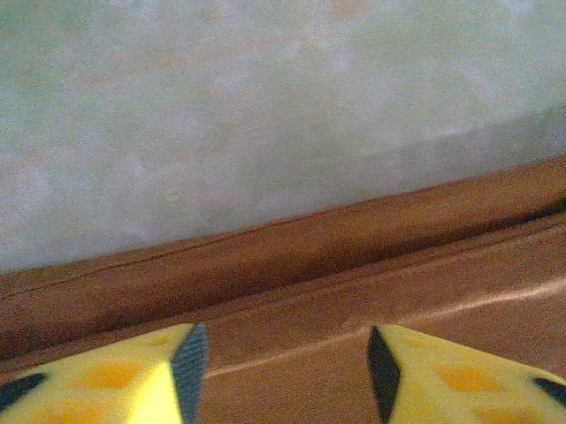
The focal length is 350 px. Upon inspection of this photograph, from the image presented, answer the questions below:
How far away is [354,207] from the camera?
0.118m

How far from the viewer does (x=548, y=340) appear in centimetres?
12.6

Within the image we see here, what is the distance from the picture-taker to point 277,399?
134mm

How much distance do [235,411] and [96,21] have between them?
0.497 feet

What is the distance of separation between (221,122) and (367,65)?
5.3cm

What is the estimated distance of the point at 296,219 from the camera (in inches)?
4.73

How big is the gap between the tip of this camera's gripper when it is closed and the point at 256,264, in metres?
0.029

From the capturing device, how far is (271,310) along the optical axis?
11.1 cm

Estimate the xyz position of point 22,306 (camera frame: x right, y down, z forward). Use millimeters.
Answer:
(-92, 34, 122)

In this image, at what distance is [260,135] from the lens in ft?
0.400

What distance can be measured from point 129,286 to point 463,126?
12.9cm

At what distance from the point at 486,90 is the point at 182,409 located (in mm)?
131

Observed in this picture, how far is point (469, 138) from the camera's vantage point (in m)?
0.120

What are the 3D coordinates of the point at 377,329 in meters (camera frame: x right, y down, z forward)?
(0.024, 0.030, 0.088)

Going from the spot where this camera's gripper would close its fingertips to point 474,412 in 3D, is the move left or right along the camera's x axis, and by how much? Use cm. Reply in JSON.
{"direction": "right", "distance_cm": 2.8}

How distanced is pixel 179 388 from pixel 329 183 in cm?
7.9

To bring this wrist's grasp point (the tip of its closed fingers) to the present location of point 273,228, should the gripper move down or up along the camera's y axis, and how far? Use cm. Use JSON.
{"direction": "up", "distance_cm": 2.4}

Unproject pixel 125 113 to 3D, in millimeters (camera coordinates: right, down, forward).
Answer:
(-56, -35, 122)

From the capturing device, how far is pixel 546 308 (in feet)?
0.407

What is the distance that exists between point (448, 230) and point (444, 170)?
0.84 inches

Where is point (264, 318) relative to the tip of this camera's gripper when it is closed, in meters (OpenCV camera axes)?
(-0.007, 0.004, 0.016)

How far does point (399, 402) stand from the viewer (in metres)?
0.071
